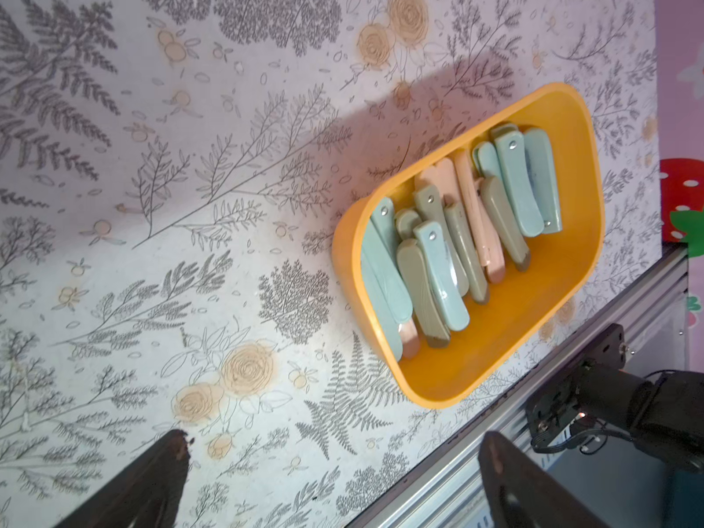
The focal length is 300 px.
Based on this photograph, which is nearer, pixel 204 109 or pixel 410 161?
pixel 204 109

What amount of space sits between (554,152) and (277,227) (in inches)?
10.14

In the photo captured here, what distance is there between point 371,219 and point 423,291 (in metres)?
0.070

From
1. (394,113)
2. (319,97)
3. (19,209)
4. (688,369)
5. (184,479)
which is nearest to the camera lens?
(184,479)

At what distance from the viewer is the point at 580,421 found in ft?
1.327

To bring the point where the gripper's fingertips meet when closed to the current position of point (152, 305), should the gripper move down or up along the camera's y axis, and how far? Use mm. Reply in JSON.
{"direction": "up", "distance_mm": 28}

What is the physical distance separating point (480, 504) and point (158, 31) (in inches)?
20.20

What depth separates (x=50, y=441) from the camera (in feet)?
0.560

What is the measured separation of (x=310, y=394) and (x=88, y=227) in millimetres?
188

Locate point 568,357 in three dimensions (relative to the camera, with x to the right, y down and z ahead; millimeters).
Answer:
(284, 116, 396)

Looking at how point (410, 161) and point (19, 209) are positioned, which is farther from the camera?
point (410, 161)

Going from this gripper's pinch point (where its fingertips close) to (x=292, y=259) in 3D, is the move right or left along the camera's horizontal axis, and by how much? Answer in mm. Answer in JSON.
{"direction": "left", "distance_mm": 42}

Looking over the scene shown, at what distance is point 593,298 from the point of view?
413 millimetres

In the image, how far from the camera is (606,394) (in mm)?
363

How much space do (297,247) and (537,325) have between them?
21.0 cm

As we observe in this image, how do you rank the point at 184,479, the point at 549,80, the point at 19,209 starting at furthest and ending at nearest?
the point at 549,80 > the point at 19,209 > the point at 184,479

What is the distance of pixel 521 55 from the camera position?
1.001 feet

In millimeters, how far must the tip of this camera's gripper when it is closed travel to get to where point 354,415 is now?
188

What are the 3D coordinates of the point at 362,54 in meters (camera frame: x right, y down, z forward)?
(0.008, -0.151, 0.233)

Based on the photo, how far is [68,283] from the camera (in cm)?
16.8

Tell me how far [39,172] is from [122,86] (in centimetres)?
6.5

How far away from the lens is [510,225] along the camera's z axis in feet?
0.949

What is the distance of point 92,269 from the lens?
0.567ft

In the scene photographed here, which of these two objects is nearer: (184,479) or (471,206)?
(184,479)

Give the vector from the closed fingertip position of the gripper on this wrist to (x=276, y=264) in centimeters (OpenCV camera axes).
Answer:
(-5.4, -5.3, 12.8)

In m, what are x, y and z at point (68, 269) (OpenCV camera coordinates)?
(-0.168, 0.003, 0.168)

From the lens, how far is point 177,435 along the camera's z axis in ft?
0.277
